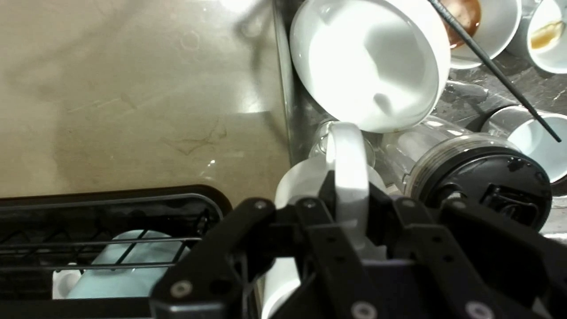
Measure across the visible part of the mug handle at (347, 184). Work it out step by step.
Real size ~ 1.5 cm
Edge pixels: (335, 186), (368, 182)
Size in pixels = sqrt((368 - 335)**2 + (186 - 182)**2) = 33 px
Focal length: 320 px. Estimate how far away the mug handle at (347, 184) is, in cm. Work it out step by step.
Depth = focal length * real size / size in pixels = 320 * 1.5 / 33 = 14.5 cm
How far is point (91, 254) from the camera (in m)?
0.257
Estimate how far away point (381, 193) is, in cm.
14.4
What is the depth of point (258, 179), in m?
0.266
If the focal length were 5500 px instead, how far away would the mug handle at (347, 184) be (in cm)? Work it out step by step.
Depth = focal length * real size / size in pixels = 5500 * 1.5 / 33 = 250.0 cm
